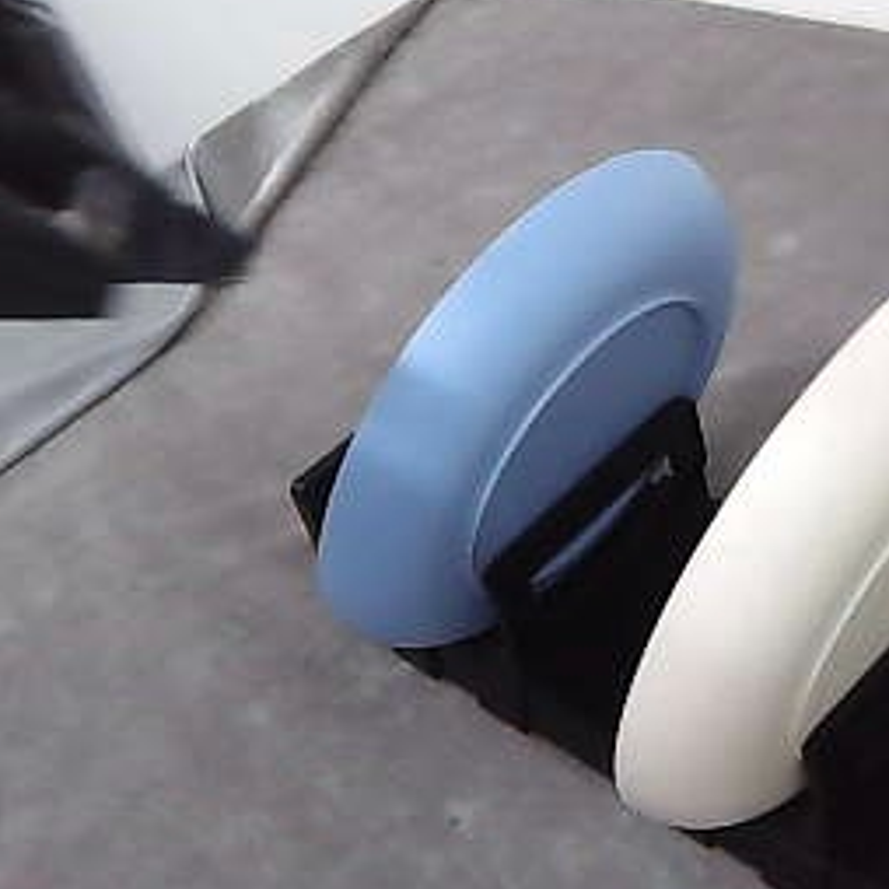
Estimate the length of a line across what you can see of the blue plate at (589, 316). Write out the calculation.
Actual size ≈ 18.4 cm
Opposite edges: (331, 608), (712, 189)
Size in pixels = √((712 − 331)² + (608 − 189)²) = 566 px
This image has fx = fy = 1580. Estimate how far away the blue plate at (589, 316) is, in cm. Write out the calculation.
Depth = focal length × actual size ÷ size in pixels = 1580 × 18.4 ÷ 566 = 51.4 cm
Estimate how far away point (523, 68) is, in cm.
100.9
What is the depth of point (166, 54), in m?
1.629
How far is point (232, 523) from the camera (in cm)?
71.1
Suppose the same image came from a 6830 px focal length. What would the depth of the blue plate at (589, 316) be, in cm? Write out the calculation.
Depth = focal length × actual size ÷ size in pixels = 6830 × 18.4 ÷ 566 = 222.0 cm
